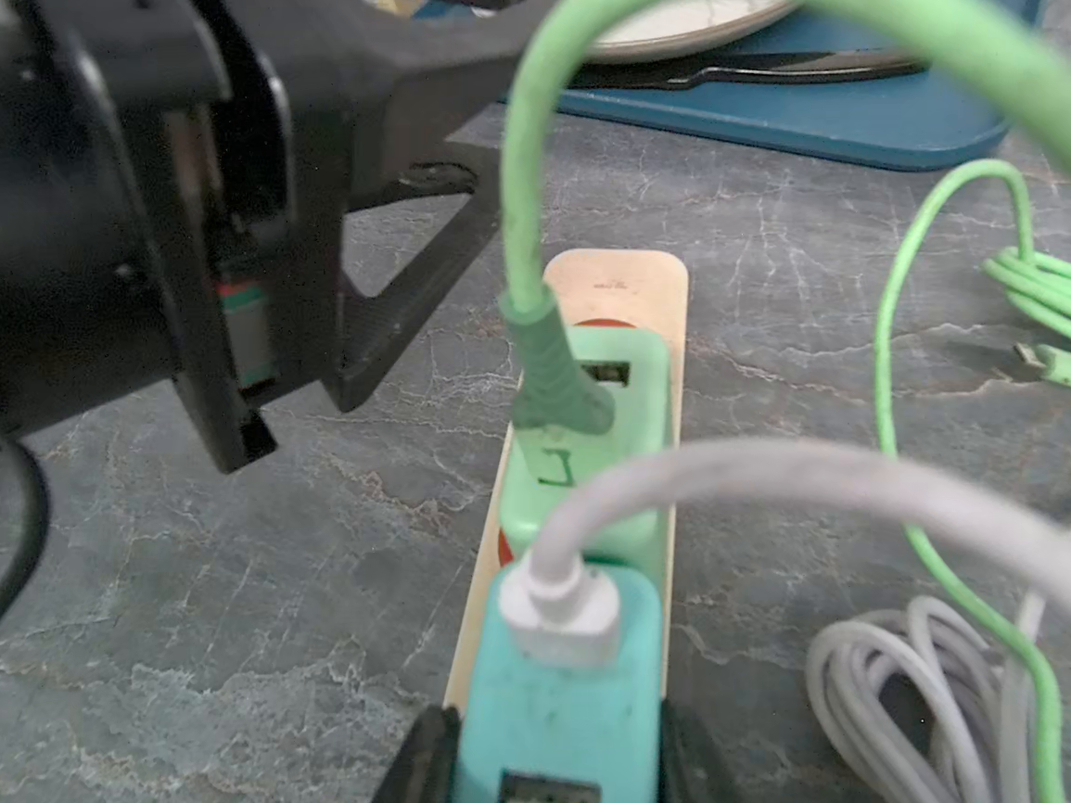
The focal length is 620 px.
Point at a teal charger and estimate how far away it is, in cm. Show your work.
Position in the image: (556, 766)
Opposite edges: (460, 742), (658, 753)
Size in the image = √((658 - 460)² + (753 - 742)²) = 198 px
Actual size ≈ 2.4 cm
Distance from the camera = focal length × actual size / size in the image = 620 × 2.4 / 198 = 7.5 cm
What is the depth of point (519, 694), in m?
0.079
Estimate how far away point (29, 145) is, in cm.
8.3
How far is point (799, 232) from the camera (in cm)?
23.1
